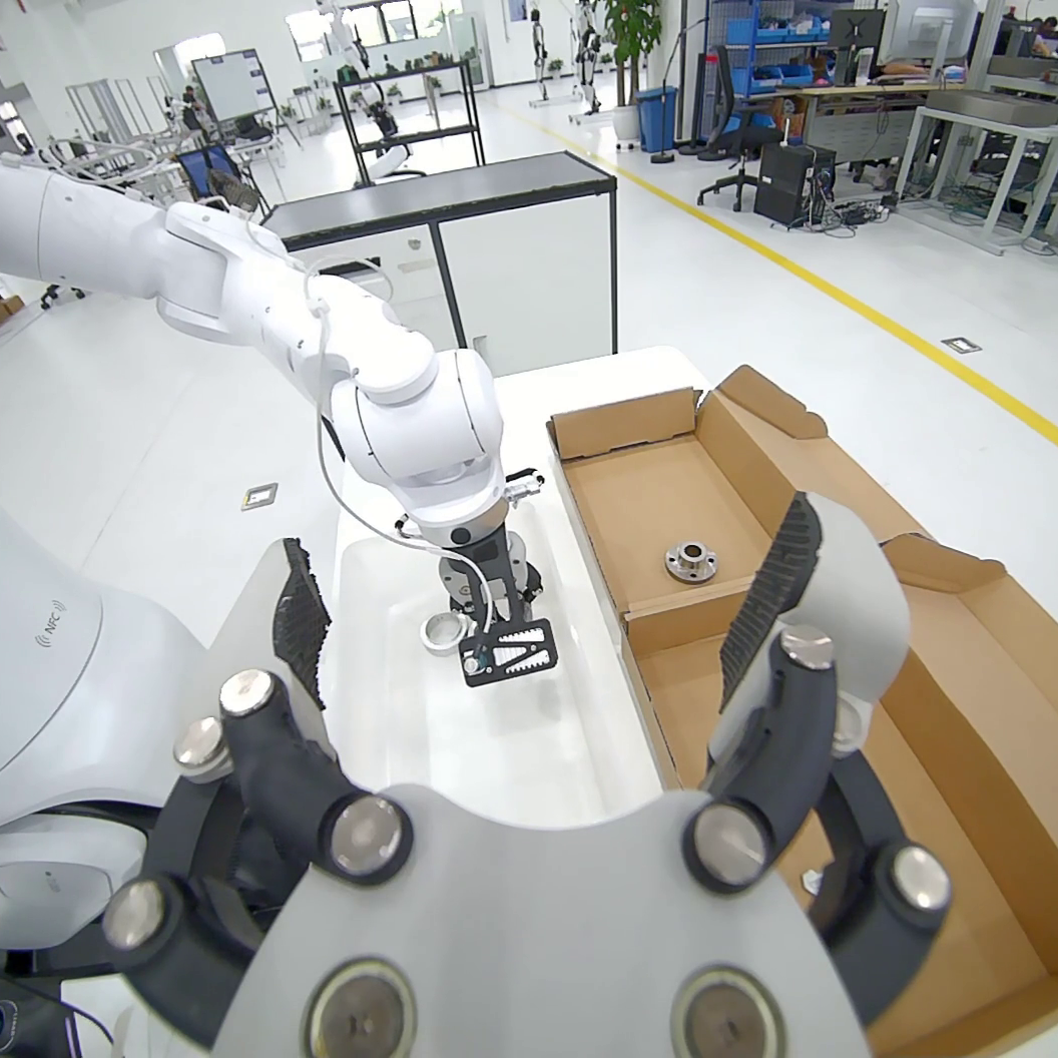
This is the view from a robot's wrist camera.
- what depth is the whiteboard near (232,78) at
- Around 406.6 centimeters.
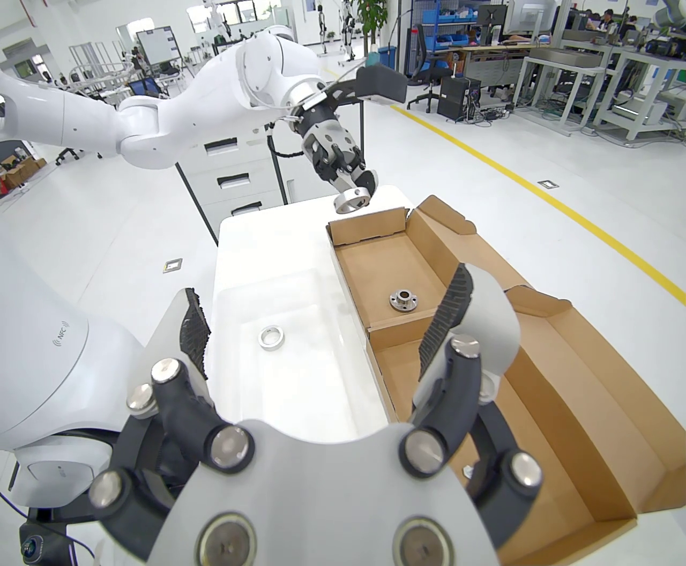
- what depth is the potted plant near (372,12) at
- Around 434.4 centimeters.
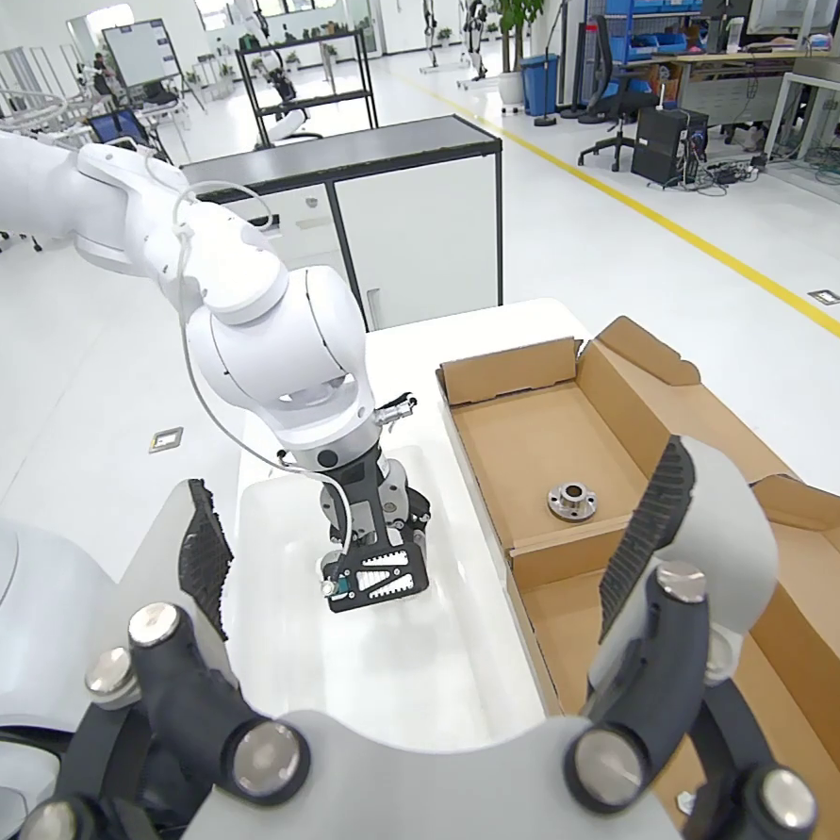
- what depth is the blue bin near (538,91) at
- Around 450.3 centimeters.
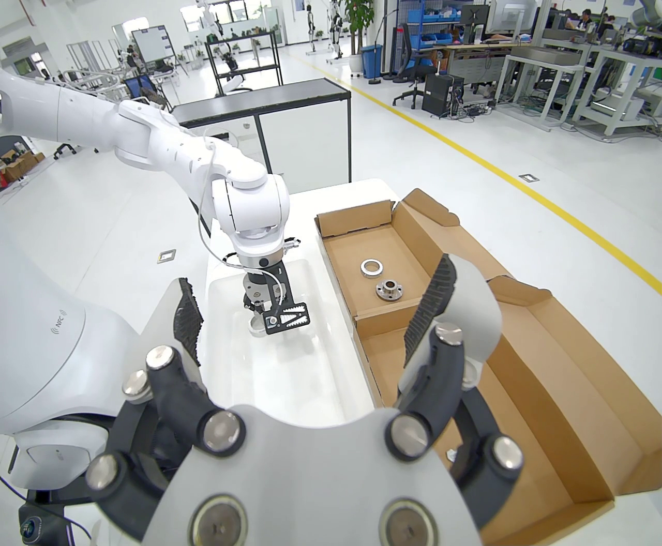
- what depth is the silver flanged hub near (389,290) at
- Around 51.9 centimeters.
